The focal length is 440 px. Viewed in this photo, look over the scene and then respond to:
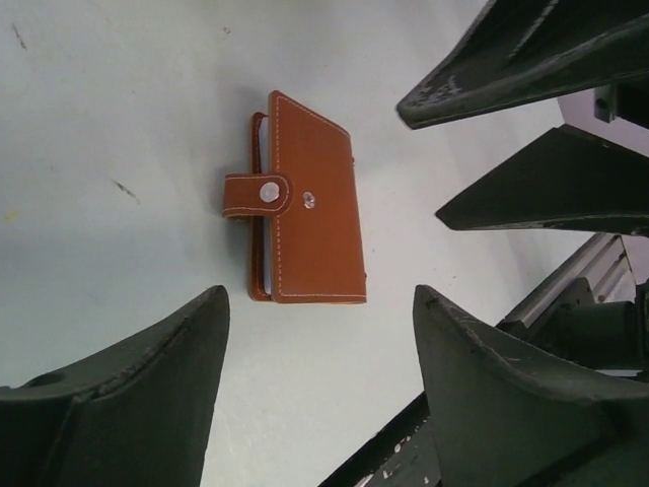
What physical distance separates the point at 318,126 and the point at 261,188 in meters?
0.061

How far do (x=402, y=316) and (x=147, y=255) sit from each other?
170 millimetres

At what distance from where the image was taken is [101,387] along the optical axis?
69 mm

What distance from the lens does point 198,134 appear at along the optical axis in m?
0.219

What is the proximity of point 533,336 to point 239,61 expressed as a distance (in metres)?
0.336

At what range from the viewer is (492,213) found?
0.611 feet

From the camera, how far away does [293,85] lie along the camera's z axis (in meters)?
0.270

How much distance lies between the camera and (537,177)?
18.6cm

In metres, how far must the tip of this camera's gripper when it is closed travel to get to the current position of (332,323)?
0.104

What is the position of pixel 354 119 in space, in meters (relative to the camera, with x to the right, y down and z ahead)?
(0.021, -0.086, 0.303)

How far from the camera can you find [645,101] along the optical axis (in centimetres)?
18.2

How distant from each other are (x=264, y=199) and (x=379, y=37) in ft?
0.711

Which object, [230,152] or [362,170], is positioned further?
[362,170]

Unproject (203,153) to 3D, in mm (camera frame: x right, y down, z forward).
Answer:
(-61, -45, 218)

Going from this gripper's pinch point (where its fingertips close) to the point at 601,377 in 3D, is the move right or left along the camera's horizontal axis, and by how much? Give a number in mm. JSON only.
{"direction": "right", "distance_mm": 48}

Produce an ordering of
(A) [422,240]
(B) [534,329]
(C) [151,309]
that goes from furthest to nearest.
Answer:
1. (B) [534,329]
2. (A) [422,240]
3. (C) [151,309]

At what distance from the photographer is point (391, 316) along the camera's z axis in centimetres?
28.5

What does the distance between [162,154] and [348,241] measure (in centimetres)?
10.7

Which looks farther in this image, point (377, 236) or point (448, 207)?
point (377, 236)

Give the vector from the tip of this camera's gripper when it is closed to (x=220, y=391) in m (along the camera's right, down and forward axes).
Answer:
(-0.046, 0.049, 0.049)

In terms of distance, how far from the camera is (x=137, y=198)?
192mm

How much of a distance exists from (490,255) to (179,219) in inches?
11.14

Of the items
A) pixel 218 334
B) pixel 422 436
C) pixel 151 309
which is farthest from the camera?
pixel 422 436

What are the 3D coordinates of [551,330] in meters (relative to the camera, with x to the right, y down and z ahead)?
(0.216, 0.083, 0.413)

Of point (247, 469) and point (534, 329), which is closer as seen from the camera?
point (247, 469)

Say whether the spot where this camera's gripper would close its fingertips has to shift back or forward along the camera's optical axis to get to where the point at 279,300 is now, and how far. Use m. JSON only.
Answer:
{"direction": "forward", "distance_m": 0.049}

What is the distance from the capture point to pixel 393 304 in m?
0.288
